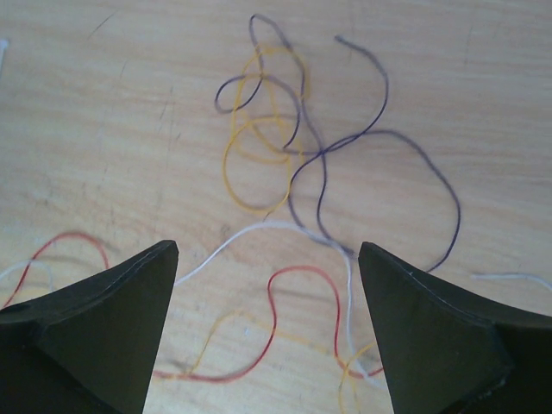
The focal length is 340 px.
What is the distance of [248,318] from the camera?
0.978 feet

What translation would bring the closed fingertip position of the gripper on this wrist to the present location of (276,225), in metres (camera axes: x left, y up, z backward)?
(-0.004, 0.003, -0.156)

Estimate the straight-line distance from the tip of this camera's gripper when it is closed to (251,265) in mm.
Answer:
159

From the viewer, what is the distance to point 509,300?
0.883 ft

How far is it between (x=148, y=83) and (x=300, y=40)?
0.515 ft

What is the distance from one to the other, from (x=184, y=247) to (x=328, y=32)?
0.799ft

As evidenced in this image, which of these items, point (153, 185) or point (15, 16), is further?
point (15, 16)

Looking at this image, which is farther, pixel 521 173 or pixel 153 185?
pixel 153 185

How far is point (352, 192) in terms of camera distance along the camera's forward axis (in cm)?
29.8

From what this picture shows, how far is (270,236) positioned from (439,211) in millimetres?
146

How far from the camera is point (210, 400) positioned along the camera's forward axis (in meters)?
0.294

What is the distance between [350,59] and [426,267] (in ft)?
0.653

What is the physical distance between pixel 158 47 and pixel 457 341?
37.0cm

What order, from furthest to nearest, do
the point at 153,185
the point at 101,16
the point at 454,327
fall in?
the point at 101,16 > the point at 153,185 > the point at 454,327

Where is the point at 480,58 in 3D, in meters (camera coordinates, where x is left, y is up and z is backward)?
(-0.179, 0.133, -0.295)

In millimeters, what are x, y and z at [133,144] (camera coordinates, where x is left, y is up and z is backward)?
(143, 64, -334)

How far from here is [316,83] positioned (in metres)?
0.315

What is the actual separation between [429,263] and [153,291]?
0.771 ft

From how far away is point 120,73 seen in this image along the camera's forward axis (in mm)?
346

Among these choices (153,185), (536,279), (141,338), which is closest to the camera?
(141,338)

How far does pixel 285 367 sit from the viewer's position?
0.946 ft

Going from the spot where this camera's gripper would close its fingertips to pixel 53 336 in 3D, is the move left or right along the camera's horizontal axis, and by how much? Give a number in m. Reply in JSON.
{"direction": "left", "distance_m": 0.040}

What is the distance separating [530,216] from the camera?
274mm

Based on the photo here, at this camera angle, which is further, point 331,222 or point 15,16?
point 15,16

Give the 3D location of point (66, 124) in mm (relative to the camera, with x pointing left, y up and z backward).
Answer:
(219, 87, -348)

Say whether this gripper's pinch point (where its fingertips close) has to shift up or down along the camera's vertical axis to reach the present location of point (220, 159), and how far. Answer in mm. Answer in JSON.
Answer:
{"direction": "up", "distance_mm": 65}

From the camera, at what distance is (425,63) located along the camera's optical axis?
0.991ft
